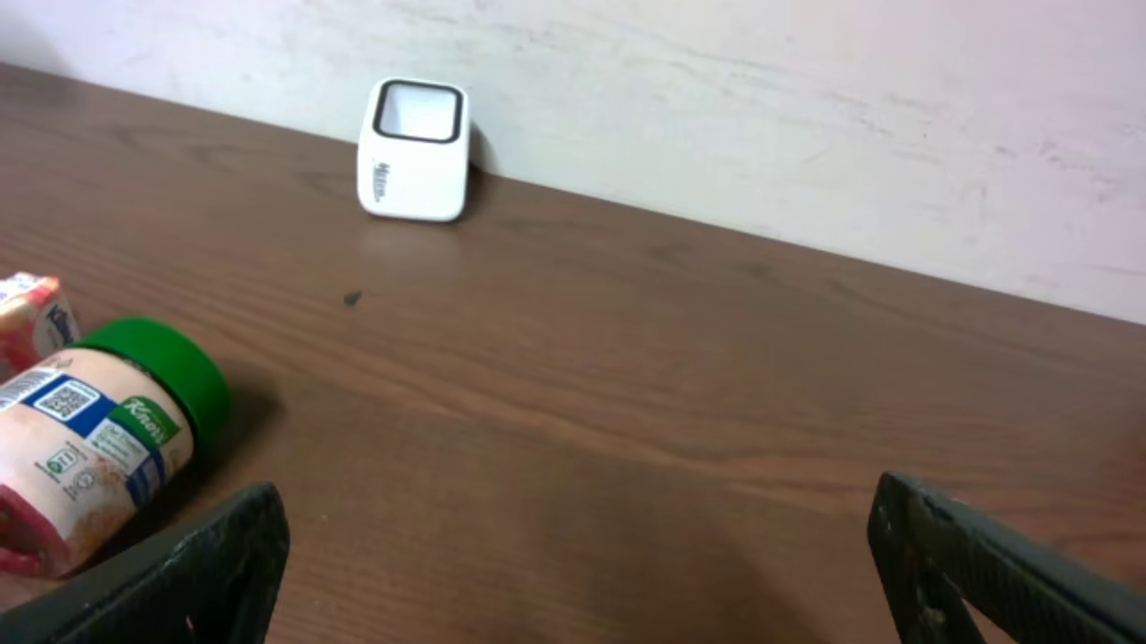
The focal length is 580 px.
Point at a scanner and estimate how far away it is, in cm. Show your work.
Location: (414, 149)
Opposite edges: (357, 144), (469, 154)
Apparent span = √((469 − 357)² + (154 − 144)²) = 112 px
Real span ≈ 8.9 cm
Distance from the camera = focal length × real span ÷ apparent span = 580 × 8.9 ÷ 112 = 46.1 cm
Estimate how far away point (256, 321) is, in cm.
35.7
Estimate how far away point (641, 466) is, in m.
0.310
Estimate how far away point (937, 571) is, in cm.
7.9
